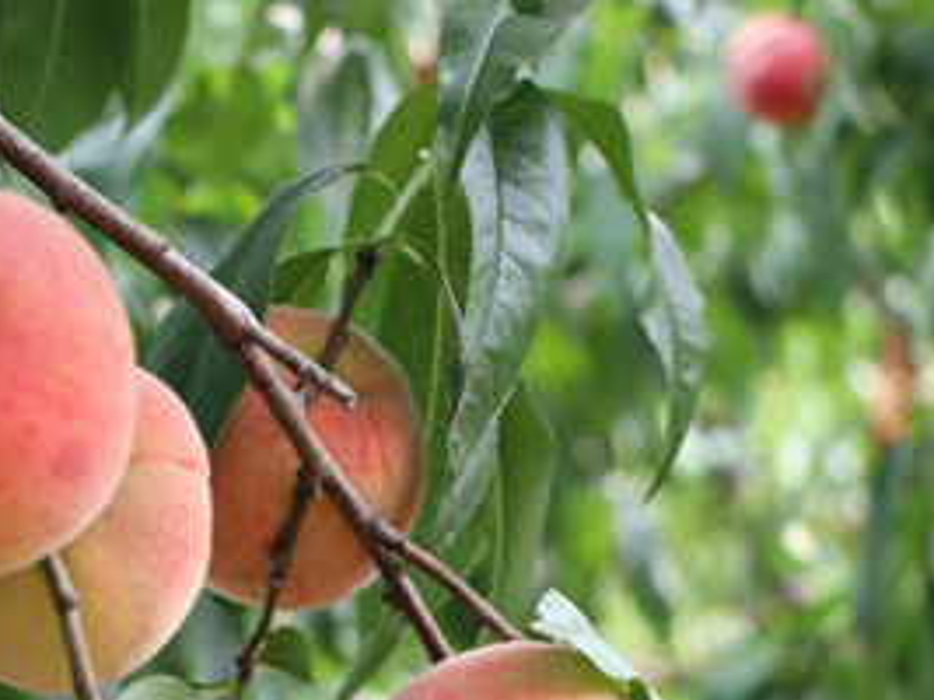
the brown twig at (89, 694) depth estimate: 0.445 metres.
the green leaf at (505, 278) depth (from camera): 0.508 metres.
